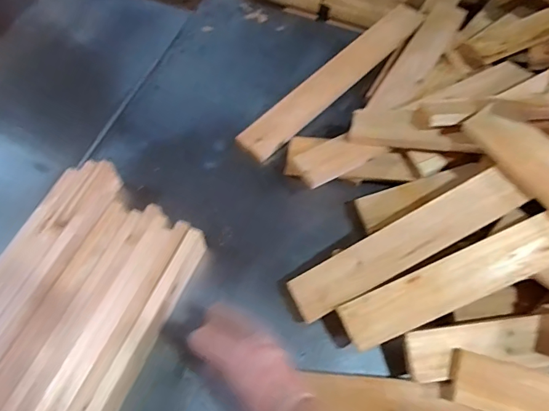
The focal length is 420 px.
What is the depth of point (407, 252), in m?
0.609
